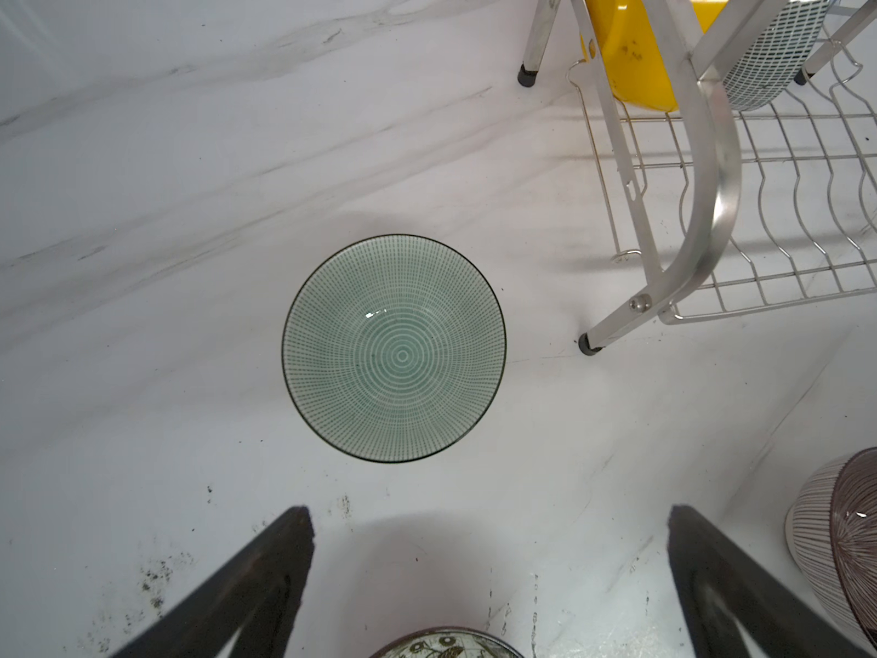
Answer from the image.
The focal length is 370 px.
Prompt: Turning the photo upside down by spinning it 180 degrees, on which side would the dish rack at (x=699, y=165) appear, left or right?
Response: left

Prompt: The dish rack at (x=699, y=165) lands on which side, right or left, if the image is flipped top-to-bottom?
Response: right

